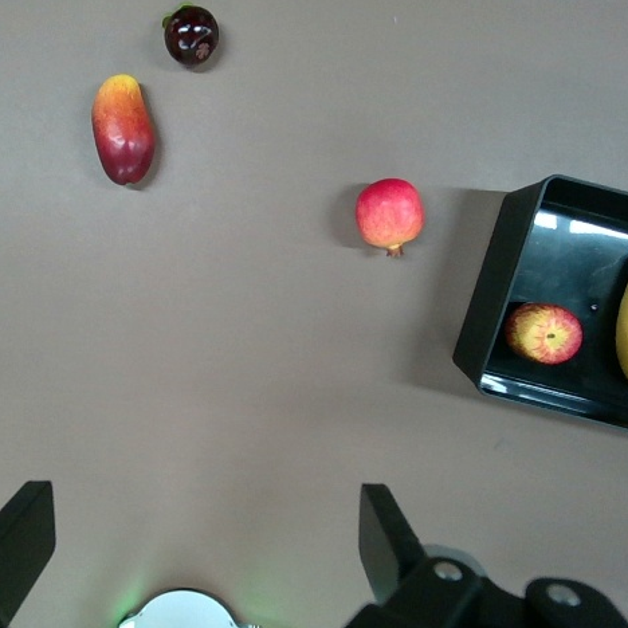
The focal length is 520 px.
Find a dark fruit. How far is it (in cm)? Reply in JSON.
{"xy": [191, 36], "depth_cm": 56.4}
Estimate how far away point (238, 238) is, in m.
0.646
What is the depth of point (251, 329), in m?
0.664
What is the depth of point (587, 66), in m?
0.600
